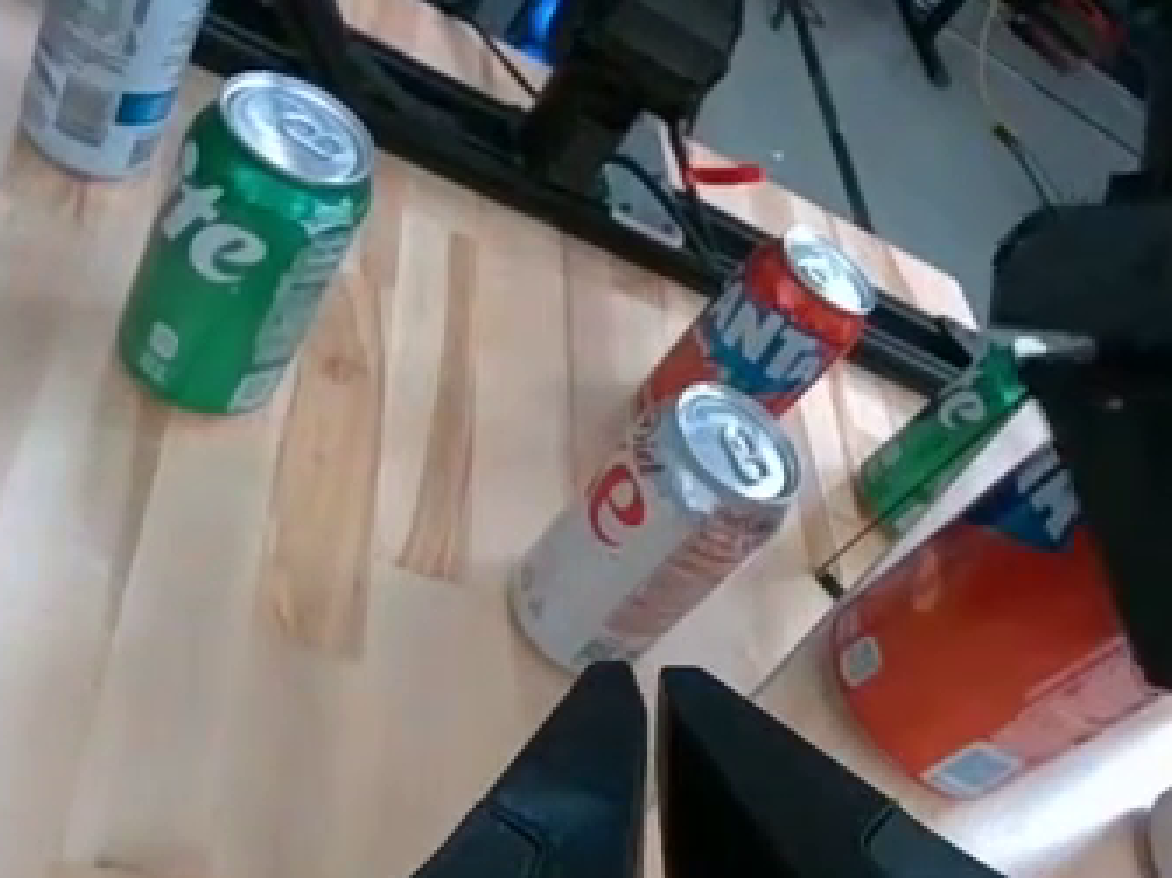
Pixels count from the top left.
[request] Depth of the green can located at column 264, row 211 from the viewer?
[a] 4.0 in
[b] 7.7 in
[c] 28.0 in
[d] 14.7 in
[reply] d
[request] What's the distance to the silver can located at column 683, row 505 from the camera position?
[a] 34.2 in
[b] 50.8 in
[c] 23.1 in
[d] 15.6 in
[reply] d
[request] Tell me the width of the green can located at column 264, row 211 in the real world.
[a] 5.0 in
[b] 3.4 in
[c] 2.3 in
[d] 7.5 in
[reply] c
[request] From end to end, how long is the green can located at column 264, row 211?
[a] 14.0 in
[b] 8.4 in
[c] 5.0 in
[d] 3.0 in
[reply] c
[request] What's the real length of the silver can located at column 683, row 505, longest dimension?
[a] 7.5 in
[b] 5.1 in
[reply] b
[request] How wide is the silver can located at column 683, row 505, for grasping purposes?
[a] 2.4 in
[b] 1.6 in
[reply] a
